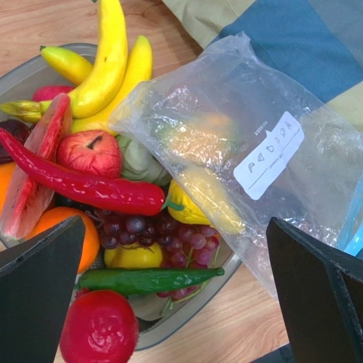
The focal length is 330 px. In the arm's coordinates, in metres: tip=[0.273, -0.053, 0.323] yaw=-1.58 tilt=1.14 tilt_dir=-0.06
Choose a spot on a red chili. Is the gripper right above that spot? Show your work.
Red chili: at (77, 183)
Going straight down, the gripper lands at: (151, 255)
Gap right in the image: about -0.074 m
Gap up in the image: about 0.057 m
Image right, in the arm's axes = (cos(yaw), sin(yaw)) = (cos(-1.58), sin(-1.58)) = (-0.009, -1.000)
Image up, in the arm's axes = (-sin(yaw), cos(yaw)) = (1.000, -0.009)
Move = gap right * image right + gap up * image up = -0.074 * (-0.009, -1.000) + 0.057 * (1.000, -0.009) = (0.058, 0.073) m
Goal = tip + move = (0.273, -0.053) + (0.058, 0.073) = (0.331, 0.020) m
Length of the move = sqrt(0.058^2 + 0.073^2) = 0.093 m
Lined up (within 0.02 m)? 0.093 >= 0.02, so no
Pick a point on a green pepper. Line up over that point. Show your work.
Green pepper: at (145, 282)
Going straight down, the gripper lands at: (151, 255)
Gap right in the image: about -0.007 m
Gap up in the image: about -0.029 m
Image right, in the arm's axes = (cos(yaw), sin(yaw)) = (cos(-1.58), sin(-1.58)) = (-0.009, -1.000)
Image up, in the arm's axes = (-sin(yaw), cos(yaw)) = (1.000, -0.009)
Move = gap right * image right + gap up * image up = -0.007 * (-0.009, -1.000) + (-0.029) * (1.000, -0.009) = (-0.029, 0.007) m
Goal = tip + move = (0.273, -0.053) + (-0.029, 0.007) = (0.244, -0.046) m
Length of the move = sqrt((-0.029)^2 + 0.007^2) = 0.030 m
Lined up before moving (within 0.02 m)? 0.030 >= 0.02, so no
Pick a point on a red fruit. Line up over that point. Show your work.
Red fruit: at (100, 328)
Going straight down, the gripper lands at: (151, 255)
Gap right in the image: about -0.046 m
Gap up in the image: about -0.069 m
Image right, in the arm's axes = (cos(yaw), sin(yaw)) = (cos(-1.58), sin(-1.58)) = (-0.009, -1.000)
Image up, in the arm's axes = (-sin(yaw), cos(yaw)) = (1.000, -0.009)
Move = gap right * image right + gap up * image up = -0.046 * (-0.009, -1.000) + (-0.069) * (1.000, -0.009) = (-0.069, 0.047) m
Goal = tip + move = (0.273, -0.053) + (-0.069, 0.047) = (0.204, -0.006) m
Length of the move = sqrt((-0.069)^2 + 0.047^2) = 0.083 m
Lined up before moving (within 0.02 m)? 0.083 >= 0.02, so no
